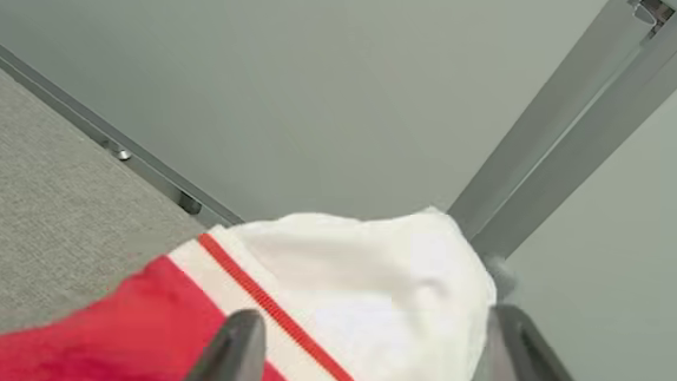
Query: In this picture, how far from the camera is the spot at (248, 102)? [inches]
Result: 22.1 inches
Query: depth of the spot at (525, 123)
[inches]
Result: 17.8 inches
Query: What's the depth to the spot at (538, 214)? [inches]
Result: 19.0 inches
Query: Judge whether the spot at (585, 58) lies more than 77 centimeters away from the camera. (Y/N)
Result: N
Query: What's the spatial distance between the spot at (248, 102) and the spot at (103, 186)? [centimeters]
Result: 33.4 centimeters
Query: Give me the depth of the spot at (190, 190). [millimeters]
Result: 649 millimeters
